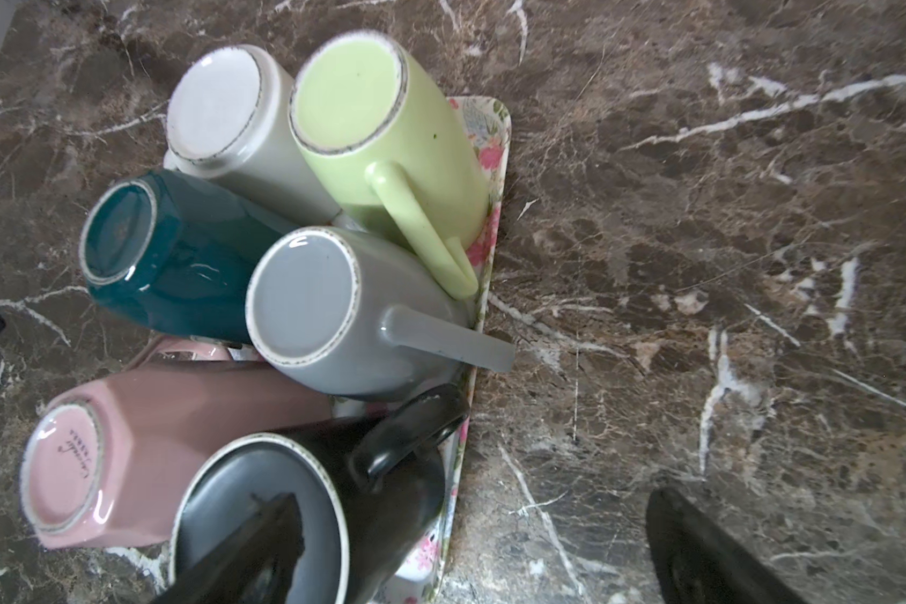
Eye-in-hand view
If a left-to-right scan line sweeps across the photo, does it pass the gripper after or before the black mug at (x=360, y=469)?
After
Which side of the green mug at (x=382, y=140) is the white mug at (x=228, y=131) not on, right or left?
Right
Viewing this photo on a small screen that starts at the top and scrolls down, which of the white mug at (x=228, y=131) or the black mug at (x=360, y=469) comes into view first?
The white mug
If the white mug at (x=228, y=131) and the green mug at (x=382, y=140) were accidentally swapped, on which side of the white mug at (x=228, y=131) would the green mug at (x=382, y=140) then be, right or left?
Left
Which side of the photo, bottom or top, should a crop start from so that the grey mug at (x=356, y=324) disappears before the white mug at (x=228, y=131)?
Bottom
